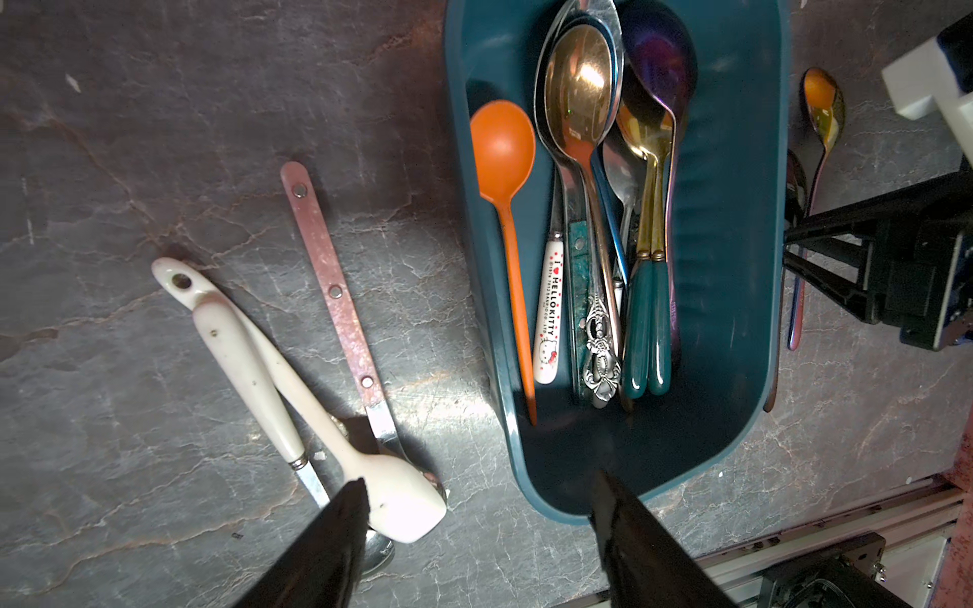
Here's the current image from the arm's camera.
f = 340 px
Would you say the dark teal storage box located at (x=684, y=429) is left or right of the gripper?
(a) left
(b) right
b
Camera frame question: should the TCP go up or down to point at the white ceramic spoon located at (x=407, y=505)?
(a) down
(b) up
a
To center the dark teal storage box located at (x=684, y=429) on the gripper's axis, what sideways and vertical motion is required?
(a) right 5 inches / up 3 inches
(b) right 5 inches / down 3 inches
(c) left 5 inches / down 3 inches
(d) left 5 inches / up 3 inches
b
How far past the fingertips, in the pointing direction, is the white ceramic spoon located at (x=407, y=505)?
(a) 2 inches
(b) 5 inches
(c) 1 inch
a
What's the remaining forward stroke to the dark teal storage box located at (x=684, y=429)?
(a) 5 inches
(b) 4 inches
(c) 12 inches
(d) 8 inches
b
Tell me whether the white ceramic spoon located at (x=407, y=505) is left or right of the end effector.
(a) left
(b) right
a
